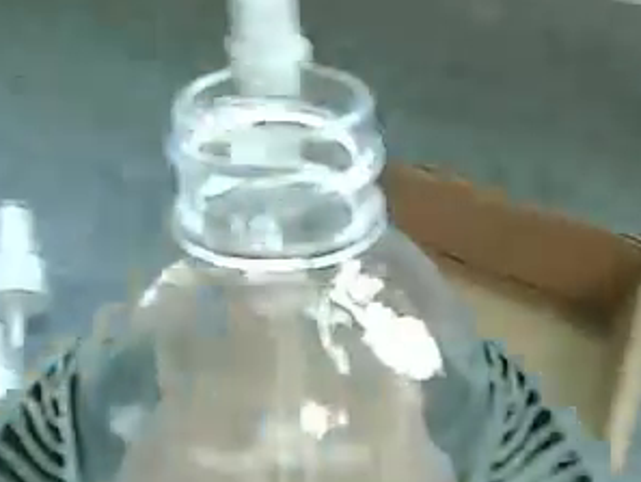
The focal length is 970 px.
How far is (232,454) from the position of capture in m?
0.100

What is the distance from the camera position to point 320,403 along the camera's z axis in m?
0.099

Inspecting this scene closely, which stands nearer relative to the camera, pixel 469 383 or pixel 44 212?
pixel 469 383

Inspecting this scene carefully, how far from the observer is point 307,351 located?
99mm

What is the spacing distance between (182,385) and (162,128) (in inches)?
12.80

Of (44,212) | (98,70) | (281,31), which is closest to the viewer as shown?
(281,31)

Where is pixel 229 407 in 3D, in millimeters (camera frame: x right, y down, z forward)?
(-9, 17, 100)

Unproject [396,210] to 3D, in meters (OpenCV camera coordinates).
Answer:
(0.028, -0.011, 0.366)

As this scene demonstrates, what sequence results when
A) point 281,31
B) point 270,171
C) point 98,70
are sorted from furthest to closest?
point 98,70 > point 281,31 > point 270,171

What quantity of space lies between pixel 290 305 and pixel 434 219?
267mm

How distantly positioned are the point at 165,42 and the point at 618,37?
0.210 m

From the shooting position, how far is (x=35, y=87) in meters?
0.431

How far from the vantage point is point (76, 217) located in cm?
38.9

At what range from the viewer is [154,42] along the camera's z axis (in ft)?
1.465

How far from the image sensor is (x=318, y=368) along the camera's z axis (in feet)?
0.325

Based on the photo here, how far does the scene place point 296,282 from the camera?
0.098 m

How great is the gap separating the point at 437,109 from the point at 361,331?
33.1cm

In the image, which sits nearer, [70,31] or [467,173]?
[467,173]

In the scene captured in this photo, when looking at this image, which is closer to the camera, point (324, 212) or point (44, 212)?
point (324, 212)

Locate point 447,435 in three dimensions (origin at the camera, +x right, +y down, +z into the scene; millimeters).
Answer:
(13, 20, 104)

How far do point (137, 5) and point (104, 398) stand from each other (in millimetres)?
383

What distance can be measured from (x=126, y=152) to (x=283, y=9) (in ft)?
0.543

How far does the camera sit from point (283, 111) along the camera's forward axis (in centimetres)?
9.5
